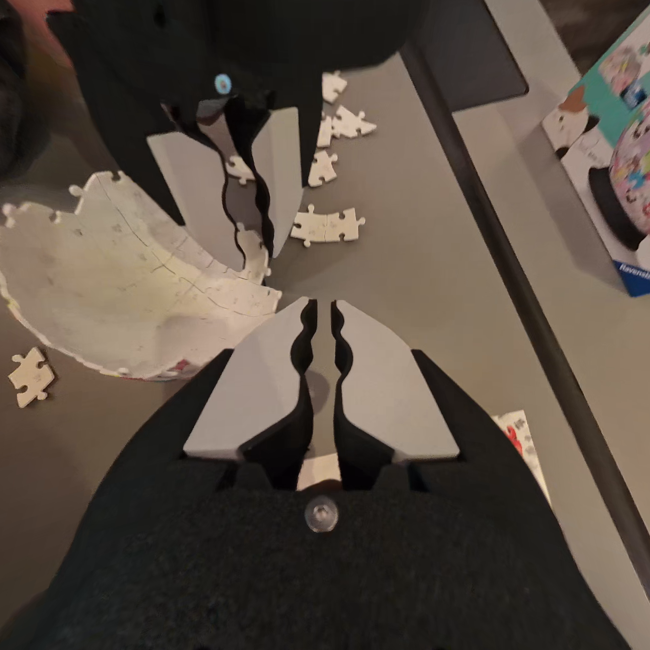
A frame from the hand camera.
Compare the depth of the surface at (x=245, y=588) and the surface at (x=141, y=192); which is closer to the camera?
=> the surface at (x=245, y=588)
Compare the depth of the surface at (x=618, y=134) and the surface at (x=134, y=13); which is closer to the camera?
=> the surface at (x=134, y=13)
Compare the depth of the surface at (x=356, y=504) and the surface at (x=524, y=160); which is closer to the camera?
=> the surface at (x=356, y=504)
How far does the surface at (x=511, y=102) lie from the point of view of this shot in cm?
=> roughly 27.8 cm
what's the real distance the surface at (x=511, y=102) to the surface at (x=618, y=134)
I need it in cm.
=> roughly 10.3 cm
